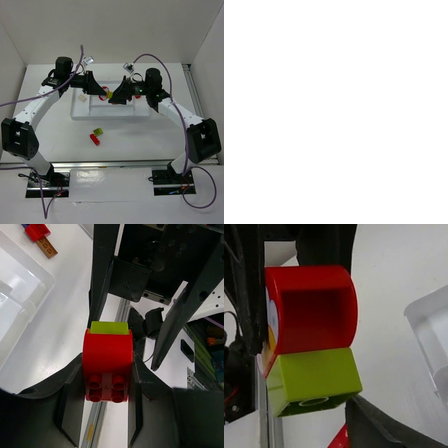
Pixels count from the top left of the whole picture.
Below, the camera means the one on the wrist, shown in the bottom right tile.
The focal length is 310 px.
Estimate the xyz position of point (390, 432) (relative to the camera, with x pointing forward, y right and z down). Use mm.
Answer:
(94, 16, 29)

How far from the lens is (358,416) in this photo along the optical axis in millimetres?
117

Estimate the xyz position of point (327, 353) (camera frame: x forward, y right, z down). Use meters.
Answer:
(0.124, -0.004, 0.007)

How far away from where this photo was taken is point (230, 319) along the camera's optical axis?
742 millimetres

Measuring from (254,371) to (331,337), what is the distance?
48.7cm

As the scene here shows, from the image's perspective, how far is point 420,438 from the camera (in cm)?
9.2

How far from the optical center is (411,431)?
0.320ft

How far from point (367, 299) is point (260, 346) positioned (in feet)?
1.388

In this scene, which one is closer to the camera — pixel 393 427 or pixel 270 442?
pixel 393 427

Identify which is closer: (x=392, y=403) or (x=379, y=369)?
(x=392, y=403)

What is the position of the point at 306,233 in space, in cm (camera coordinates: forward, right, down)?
(17.1, -1.6, -5.5)

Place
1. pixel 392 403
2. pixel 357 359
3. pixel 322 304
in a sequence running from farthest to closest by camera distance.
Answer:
pixel 357 359
pixel 392 403
pixel 322 304

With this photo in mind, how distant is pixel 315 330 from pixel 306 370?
16mm

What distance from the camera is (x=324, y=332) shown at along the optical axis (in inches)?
4.82

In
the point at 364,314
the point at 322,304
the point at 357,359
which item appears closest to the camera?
the point at 322,304

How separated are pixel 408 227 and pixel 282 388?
531 millimetres

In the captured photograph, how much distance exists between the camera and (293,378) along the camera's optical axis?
0.379ft

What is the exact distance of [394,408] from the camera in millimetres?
408

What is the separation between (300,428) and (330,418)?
5.5 centimetres

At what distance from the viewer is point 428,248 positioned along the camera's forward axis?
0.528 meters

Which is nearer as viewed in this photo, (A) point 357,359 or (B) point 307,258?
(B) point 307,258

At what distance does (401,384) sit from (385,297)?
159 millimetres

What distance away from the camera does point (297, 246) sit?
184 millimetres
